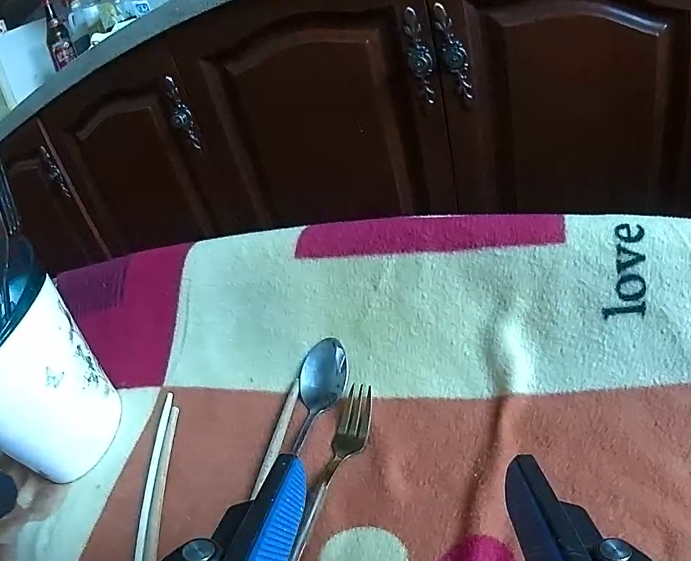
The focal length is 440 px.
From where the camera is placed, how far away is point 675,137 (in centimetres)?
48.6

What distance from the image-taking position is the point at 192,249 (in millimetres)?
319

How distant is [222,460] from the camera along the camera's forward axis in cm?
22.9

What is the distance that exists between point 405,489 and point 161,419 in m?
0.17

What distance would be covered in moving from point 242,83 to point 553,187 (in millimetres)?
506

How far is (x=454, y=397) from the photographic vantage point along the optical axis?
8.57 inches

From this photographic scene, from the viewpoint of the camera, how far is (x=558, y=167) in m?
0.59

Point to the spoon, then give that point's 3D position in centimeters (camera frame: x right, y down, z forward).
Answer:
(321, 383), at (-1.4, 5.8, 24.7)

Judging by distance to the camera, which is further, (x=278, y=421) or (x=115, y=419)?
(x=115, y=419)

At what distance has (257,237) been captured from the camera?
29.9 centimetres

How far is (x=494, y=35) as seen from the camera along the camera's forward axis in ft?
1.63

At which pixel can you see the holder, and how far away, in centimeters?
[28,397], 20.4 centimeters

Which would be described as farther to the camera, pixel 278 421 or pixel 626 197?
pixel 626 197

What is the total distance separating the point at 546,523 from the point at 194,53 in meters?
0.74

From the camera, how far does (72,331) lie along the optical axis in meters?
0.25

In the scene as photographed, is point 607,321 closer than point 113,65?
Yes

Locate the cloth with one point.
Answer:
(431, 304)

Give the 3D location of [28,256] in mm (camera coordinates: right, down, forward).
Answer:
(-205, -25, 230)

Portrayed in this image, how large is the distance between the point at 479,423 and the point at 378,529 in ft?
0.24

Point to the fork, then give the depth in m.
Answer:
[350,429], 0.222 m

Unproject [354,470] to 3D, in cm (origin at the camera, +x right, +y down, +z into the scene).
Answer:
(0.3, 9.3, 20.2)
